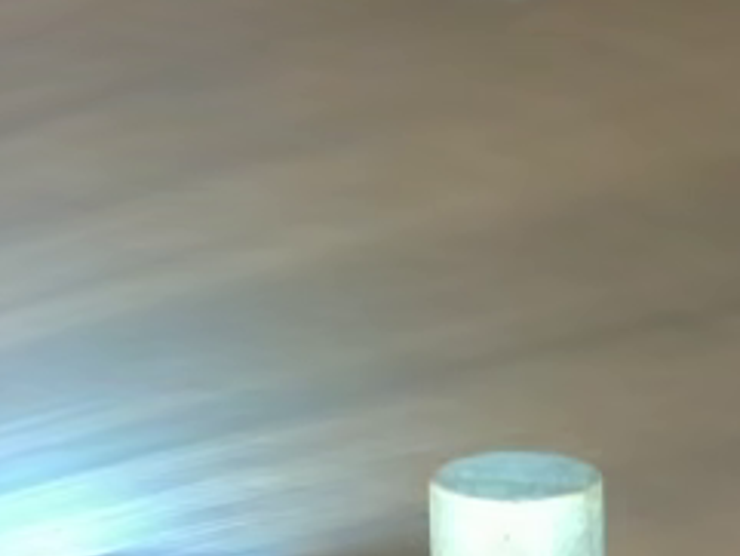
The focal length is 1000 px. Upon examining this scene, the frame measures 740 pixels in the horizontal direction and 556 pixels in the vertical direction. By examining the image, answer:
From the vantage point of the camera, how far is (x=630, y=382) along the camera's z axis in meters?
0.290

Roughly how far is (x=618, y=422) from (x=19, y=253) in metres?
0.228

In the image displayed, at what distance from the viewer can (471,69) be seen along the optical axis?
34.3cm

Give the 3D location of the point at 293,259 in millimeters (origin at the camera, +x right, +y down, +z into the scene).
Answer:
(-24, -6, 345)

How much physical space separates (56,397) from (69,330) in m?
0.024

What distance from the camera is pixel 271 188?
1.173ft

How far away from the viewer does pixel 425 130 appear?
13.47 inches

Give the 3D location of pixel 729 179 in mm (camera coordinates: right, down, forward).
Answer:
(111, -31, 297)

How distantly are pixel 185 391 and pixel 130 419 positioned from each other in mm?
22

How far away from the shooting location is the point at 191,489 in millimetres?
333

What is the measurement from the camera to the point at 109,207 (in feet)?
1.248

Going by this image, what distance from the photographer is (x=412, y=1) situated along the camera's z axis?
1.182 feet

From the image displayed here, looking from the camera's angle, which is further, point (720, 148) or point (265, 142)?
point (265, 142)

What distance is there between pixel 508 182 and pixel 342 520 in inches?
4.71

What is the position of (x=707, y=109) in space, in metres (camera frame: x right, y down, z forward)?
(0.107, -0.054, 0.307)

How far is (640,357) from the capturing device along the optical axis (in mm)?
291

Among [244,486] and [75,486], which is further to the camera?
[75,486]

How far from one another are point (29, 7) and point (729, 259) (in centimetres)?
29.3

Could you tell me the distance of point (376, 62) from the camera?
0.358 meters

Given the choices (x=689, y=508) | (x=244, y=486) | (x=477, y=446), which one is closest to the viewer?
(x=689, y=508)

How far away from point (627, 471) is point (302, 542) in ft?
0.340

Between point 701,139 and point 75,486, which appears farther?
point 75,486

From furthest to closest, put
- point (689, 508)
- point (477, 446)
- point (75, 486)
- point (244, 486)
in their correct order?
point (75, 486) → point (244, 486) → point (477, 446) → point (689, 508)
